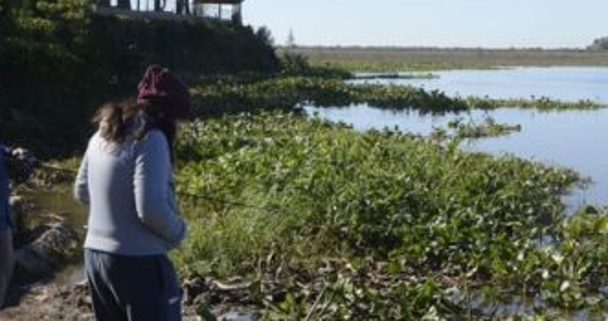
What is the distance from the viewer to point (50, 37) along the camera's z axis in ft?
74.6

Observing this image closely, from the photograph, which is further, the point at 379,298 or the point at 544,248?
the point at 544,248

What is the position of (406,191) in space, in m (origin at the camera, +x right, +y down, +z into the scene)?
(1.22, 0.37, 11.86)

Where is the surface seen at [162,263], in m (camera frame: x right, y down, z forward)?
(-0.58, 0.42, 4.25)

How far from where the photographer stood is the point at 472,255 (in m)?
9.79

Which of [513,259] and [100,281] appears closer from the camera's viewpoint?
[100,281]

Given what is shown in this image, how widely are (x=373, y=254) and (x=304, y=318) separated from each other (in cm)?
297

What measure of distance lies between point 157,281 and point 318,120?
19.3 m

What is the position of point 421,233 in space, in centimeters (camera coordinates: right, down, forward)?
(123, 77, 1044)

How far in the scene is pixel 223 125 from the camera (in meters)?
21.2

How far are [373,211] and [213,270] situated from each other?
2.62 meters

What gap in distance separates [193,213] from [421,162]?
388cm

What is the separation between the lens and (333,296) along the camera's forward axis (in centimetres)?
766

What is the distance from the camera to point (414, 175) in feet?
43.1

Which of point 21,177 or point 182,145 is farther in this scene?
point 182,145

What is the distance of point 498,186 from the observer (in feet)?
44.8

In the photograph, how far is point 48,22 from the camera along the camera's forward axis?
2317 cm

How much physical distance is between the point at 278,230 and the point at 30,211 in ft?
10.7

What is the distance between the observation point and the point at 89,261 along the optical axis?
4.32 meters

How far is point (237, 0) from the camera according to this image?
2233 inches

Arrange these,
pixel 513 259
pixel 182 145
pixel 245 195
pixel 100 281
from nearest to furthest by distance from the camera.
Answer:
pixel 100 281 → pixel 513 259 → pixel 245 195 → pixel 182 145

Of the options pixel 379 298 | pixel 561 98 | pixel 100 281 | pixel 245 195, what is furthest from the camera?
pixel 561 98

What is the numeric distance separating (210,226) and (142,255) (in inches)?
233
